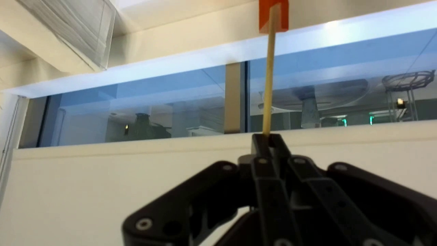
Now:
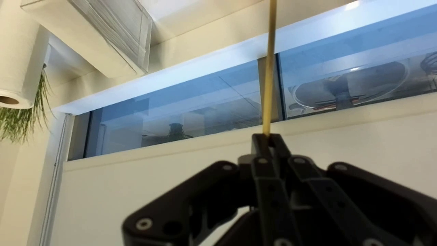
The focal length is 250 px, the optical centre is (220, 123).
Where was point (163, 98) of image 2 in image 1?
[128, 89]
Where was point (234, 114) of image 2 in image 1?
[202, 111]
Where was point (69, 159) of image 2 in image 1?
[20, 146]
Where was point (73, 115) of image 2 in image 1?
[27, 98]
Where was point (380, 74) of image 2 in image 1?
[345, 86]
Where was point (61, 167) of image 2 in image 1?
[11, 155]
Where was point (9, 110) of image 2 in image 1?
out of view
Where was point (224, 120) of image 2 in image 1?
[192, 116]
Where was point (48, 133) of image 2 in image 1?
out of view
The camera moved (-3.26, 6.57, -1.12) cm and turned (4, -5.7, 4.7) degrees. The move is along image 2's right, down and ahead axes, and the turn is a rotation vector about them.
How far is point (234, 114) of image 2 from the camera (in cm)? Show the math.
Match in image 1: (202, 111)
Lens distortion: small
Corrected for the turn = (202, 111) rotated by (-4, 5.7, -4.7) degrees = (227, 129)
Parallax in y = 129 - 114 = 15 px
Pixels from centre = 129 - 123 = 6 px
Depth = (focal length × move down - pixels from centre × move ahead) / parallax = (250 × 6.57 - 6 × (-1.12)) / 15 = (1642.5 - (-6.72)) / 15 = 1649.22 / 15 = 109.9 cm
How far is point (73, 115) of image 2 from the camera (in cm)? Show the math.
Match in image 1: (27, 98)
Lens distortion: small
Corrected for the turn = (27, 98) rotated by (-4, 5.7, -4.7) degrees = (64, 130)
Parallax in y = 130 - 115 = 15 px
Pixels from centre = 130 - 123 = 7 px
Depth = (focal length × move down - pixels from centre × move ahead) / parallax = (250 × 6.57 - 7 × (-1.12)) / 15 = (1642.5 - (-7.84)) / 15 = 1650.34 / 15 = 110.0 cm
